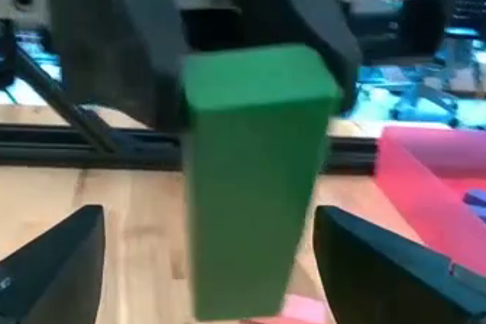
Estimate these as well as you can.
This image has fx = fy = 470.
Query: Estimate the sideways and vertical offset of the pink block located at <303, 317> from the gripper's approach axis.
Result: Right 3.1 in and down 7.0 in
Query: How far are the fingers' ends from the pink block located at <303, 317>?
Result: 10.3 in
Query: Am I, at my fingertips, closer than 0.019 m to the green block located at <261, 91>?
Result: No
